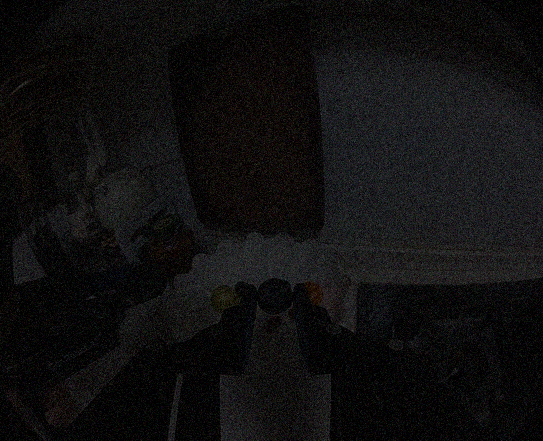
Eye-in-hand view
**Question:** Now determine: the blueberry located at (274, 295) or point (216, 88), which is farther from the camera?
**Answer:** point (216, 88)

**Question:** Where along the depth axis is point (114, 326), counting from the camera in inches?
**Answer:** 2.8

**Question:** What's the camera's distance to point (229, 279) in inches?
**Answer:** 15.5

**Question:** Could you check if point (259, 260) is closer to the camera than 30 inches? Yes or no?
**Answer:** Yes

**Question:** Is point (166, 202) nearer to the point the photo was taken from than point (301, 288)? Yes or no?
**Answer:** No

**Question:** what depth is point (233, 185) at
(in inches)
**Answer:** 14.4

